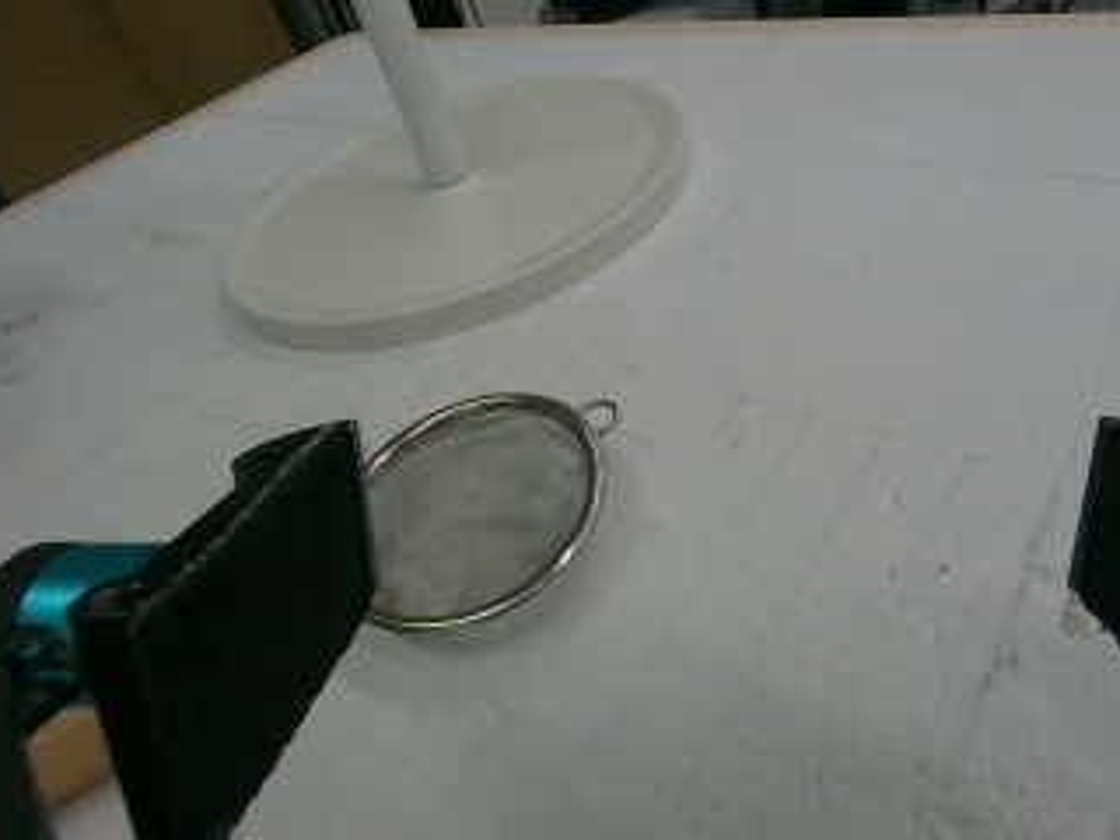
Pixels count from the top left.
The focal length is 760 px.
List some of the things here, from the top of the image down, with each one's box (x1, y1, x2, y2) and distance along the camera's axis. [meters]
1. white round stand: [224, 77, 690, 350], 0.303 m
2. metal mesh strainer: [368, 396, 620, 630], 0.199 m

